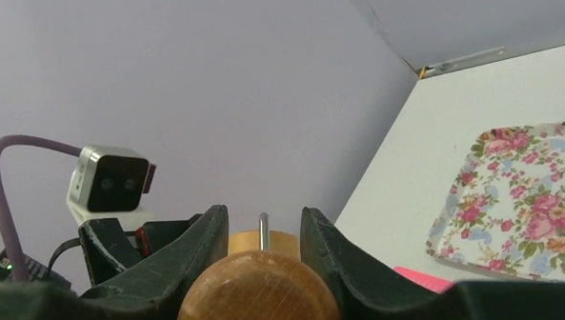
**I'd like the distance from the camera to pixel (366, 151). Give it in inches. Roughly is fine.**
35 inches

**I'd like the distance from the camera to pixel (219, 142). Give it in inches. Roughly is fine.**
29 inches

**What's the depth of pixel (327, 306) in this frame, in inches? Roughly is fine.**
3 inches

